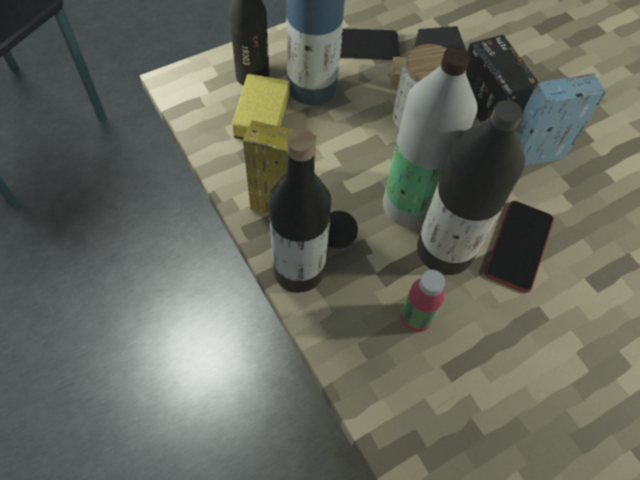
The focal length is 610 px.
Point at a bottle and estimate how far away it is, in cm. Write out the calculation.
Pixel: (472, 191)
Edge pixels: (443, 171), (505, 202)
Apparent size = √((505 − 443)² + (202 − 171)²) = 69 px
True size ≈ 8.3 cm
Depth = focal length × true size / apparent size = 610 × 8.3 / 69 = 73.4 cm
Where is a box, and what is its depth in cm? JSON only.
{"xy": [557, 116], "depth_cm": 90.8}
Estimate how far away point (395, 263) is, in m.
0.913
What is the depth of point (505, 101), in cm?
66.4
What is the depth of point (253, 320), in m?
1.630
